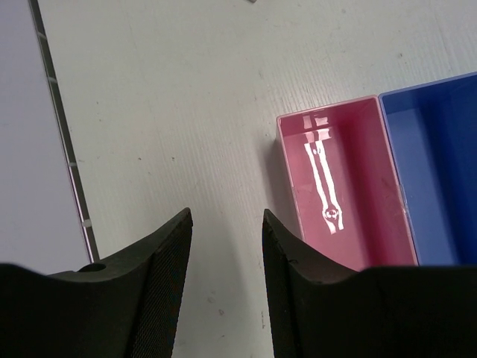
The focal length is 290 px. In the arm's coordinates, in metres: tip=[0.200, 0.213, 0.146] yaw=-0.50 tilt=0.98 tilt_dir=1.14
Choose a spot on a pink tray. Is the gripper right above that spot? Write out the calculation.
Pink tray: pixel (340, 167)
Where the gripper would land: (244, 213)
Error right in the picture: about 0.090 m
Error up in the picture: about 0.044 m
Picture right, in the arm's axes = (cos(yaw), sin(yaw)) = (cos(-0.50), sin(-0.50)) = (0.878, -0.479)
Picture up, in the arm's axes = (-sin(yaw), cos(yaw)) = (0.479, 0.878)
Move = error right * picture right + error up * picture up = 0.090 * (0.878, -0.479) + 0.044 * (0.479, 0.878) = (0.100, -0.004) m
New position = tip + move = (0.200, 0.213) + (0.100, -0.004) = (0.300, 0.209) m
Length of the move = sqrt(0.100^2 + (-0.004)^2) = 0.100 m
Lined up (within 0.02 m)? 0.100 >= 0.02, so no
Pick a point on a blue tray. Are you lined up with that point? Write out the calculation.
Blue tray: pixel (431, 117)
Where the gripper would land: (244, 213)
Error right in the picture: about 0.170 m
Error up in the picture: about 0.089 m
Picture right, in the arm's axes = (cos(yaw), sin(yaw)) = (cos(-0.50), sin(-0.50)) = (0.878, -0.479)
Picture up, in the arm's axes = (-sin(yaw), cos(yaw)) = (0.479, 0.878)
Move = error right * picture right + error up * picture up = 0.170 * (0.878, -0.479) + 0.089 * (0.479, 0.878) = (0.192, -0.003) m
New position = tip + move = (0.200, 0.213) + (0.192, -0.003) = (0.392, 0.210) m
Length of the move = sqrt(0.192^2 + (-0.003)^2) = 0.192 m
Lined up (within 0.02 m)? 0.192 >= 0.02, so no
